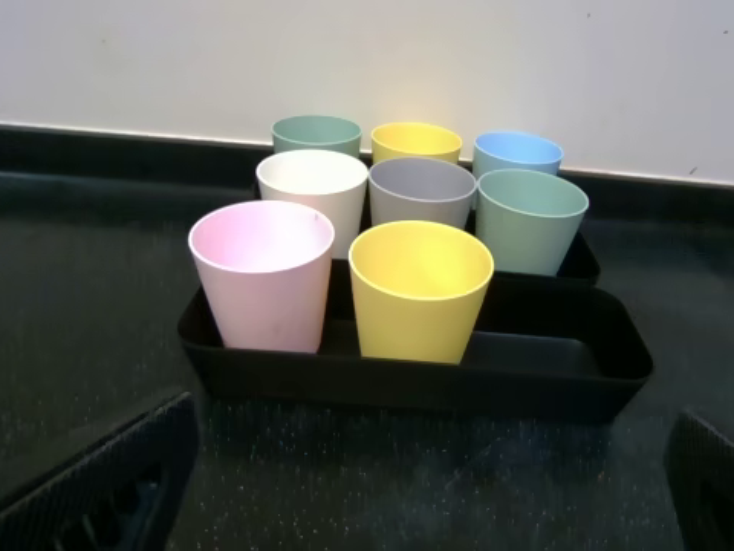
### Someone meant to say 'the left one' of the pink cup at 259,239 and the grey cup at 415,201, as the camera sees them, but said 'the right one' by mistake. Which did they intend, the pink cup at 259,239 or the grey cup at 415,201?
the pink cup

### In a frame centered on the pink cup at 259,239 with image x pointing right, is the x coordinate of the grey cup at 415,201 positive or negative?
positive

